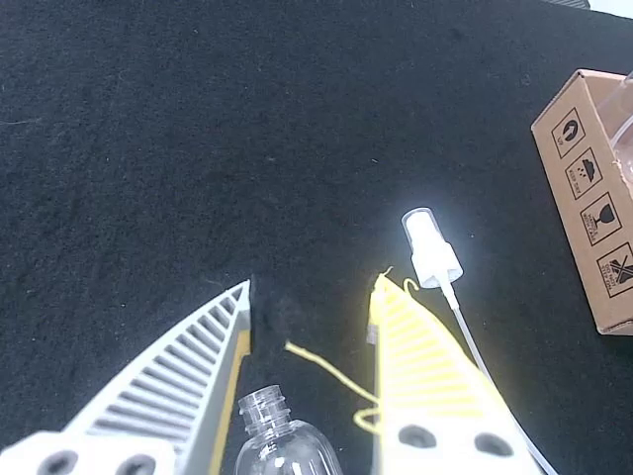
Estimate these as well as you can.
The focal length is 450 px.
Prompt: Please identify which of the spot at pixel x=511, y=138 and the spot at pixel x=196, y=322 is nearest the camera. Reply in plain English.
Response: That would be the spot at pixel x=196, y=322.

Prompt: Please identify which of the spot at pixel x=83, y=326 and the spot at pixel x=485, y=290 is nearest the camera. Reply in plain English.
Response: That would be the spot at pixel x=83, y=326.

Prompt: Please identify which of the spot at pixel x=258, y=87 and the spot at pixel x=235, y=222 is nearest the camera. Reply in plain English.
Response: That would be the spot at pixel x=235, y=222.

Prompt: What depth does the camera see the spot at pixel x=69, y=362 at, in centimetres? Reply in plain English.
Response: 20.3 centimeters or so.

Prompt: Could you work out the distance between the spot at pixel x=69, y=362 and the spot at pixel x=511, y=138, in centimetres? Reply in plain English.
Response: I'd say 30.3 centimeters.

